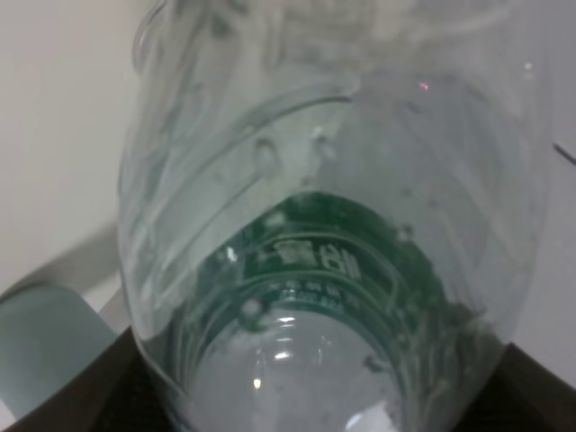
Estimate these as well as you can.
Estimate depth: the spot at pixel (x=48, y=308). Approximately 31.2 cm
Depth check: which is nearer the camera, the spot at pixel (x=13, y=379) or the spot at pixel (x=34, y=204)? The spot at pixel (x=34, y=204)
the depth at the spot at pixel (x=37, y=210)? Approximately 24.7 cm
